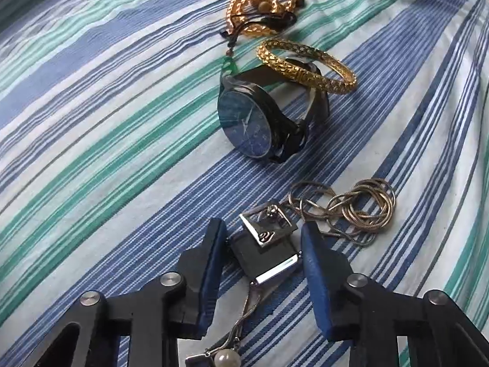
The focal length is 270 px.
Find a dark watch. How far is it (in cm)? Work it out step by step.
Pixel: (253, 122)
Edges: (219, 94), (307, 133)
Size in pixels = sqrt((307 - 219)^2 + (133 - 94)^2) = 96 px
True size ≈ 4.7 cm
Distance = focal length * true size / size in pixels = 270 * 4.7 / 96 = 13.2 cm
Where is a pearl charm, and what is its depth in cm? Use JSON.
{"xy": [228, 360], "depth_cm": 9.2}
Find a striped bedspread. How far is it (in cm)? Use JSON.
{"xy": [85, 144], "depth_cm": 14.5}
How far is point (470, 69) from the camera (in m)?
0.204
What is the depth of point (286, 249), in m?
0.119
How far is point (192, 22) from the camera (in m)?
0.208
